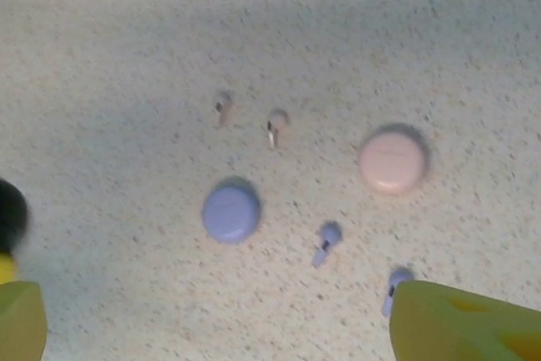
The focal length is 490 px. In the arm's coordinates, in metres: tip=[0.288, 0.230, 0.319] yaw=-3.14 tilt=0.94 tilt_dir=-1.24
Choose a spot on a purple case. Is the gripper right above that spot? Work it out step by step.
Purple case: at (230, 210)
Where the gripper would land: (392, 326)
Offset right in the image: about -0.113 m
Offset up in the image: about 0.091 m
Image right, in the arm's axes = (cos(yaw), sin(yaw)) = (cos(-3.14), sin(-3.14)) = (-1.000, -0.002)
Image up, in the arm's axes = (-sin(yaw), cos(yaw)) = (0.002, -1.000)
Move = offset right * image right + offset up * image up = -0.113 * (-1.000, -0.002) + 0.091 * (0.002, -1.000) = (0.113, -0.091) m
Target = tip + move = (0.288, 0.230) + (0.113, -0.091) = (0.401, 0.139) m
Distance to move = sqrt(0.113^2 + (-0.091)^2) = 0.145 m
Lined up (within 0.02 m)? 0.145 >= 0.02, so no
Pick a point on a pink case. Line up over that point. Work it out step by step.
Pink case: at (393, 159)
Where the gripper would land: (392, 326)
Offset right in the image: about 0.020 m
Offset up in the image: about 0.116 m
Image right, in the arm's axes = (cos(yaw), sin(yaw)) = (cos(-3.14), sin(-3.14)) = (-1.000, -0.002)
Image up, in the arm's axes = (-sin(yaw), cos(yaw)) = (0.002, -1.000)
Move = offset right * image right + offset up * image up = 0.020 * (-1.000, -0.002) + 0.116 * (0.002, -1.000) = (-0.020, -0.116) m
Target = tip + move = (0.288, 0.230) + (-0.020, -0.116) = (0.268, 0.114) m
Distance to move = sqrt((-0.020)^2 + (-0.116)^2) = 0.118 m
Already lined up (within 0.02 m)? 0.118 >= 0.02, so no
